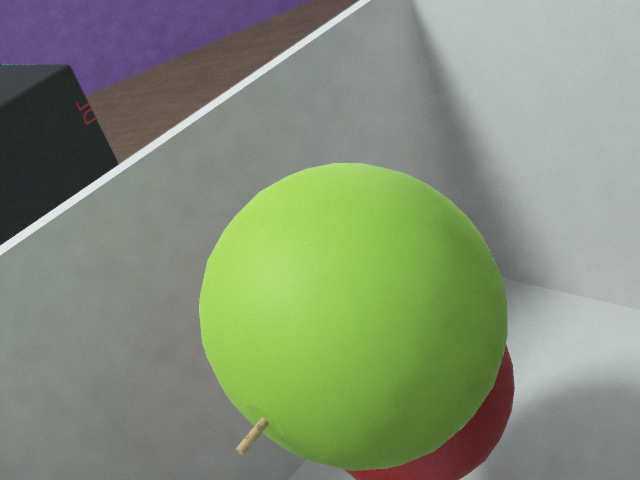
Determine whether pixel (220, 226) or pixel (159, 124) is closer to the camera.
pixel (220, 226)

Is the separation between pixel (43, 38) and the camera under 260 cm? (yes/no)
no

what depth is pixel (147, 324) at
33.5 cm

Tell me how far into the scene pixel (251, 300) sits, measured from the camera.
21.3 cm

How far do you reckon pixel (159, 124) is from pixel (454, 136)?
281.9 cm

